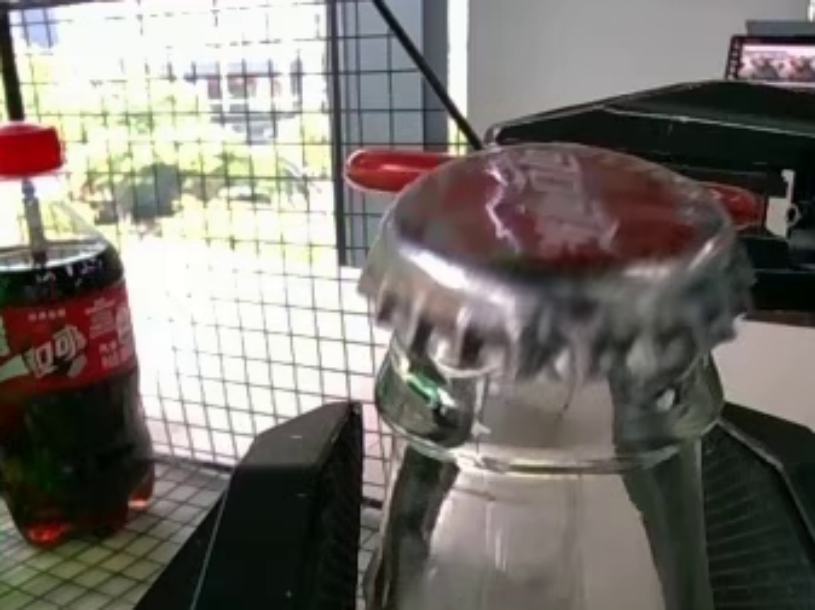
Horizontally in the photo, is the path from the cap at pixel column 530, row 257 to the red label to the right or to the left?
Left.
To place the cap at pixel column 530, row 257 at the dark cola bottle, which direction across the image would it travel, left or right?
Left.
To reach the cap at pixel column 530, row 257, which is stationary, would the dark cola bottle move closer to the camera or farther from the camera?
Closer.
